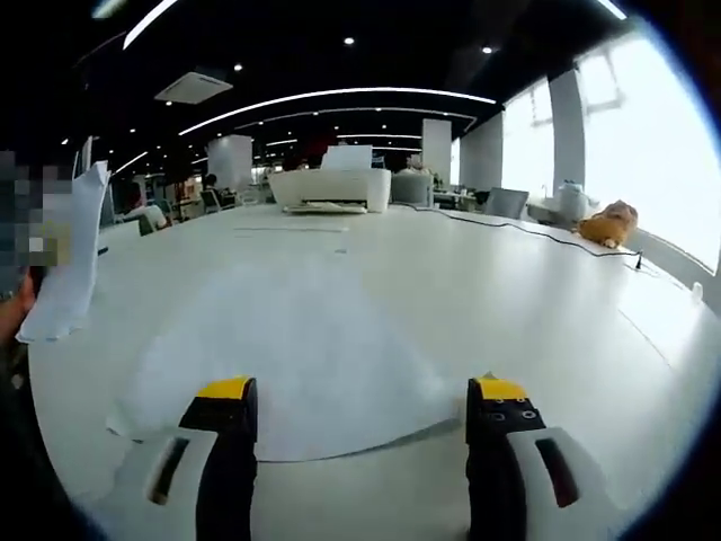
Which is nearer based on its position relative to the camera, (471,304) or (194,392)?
(194,392)

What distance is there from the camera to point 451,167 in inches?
191.21

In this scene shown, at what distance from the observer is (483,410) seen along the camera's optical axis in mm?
65

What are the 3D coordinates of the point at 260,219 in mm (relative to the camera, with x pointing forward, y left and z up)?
(686, 314, 172)

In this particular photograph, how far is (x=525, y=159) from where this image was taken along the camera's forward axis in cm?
258.5

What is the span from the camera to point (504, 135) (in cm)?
314.2

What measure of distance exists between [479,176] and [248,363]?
18.488 feet

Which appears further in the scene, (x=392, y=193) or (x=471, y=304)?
(x=392, y=193)

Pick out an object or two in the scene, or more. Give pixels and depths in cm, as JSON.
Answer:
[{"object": "white table", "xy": [507, 293], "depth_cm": 22.9}, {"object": "white printer", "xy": [332, 188], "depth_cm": 77.4}, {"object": "loose sheet", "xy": [293, 361], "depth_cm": 13.9}]

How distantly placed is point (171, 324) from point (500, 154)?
475.9 cm

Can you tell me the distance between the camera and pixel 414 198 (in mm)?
1997

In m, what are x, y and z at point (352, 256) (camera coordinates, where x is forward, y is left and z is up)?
(0.337, 0.013, 0.025)

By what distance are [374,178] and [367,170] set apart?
1.38 inches

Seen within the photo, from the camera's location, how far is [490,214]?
1423 millimetres

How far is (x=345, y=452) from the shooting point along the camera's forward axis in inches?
3.27

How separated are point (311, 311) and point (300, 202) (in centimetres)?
70.2

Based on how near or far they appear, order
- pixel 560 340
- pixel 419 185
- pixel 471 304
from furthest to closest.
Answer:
pixel 419 185, pixel 471 304, pixel 560 340

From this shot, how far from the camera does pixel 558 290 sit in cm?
23.4
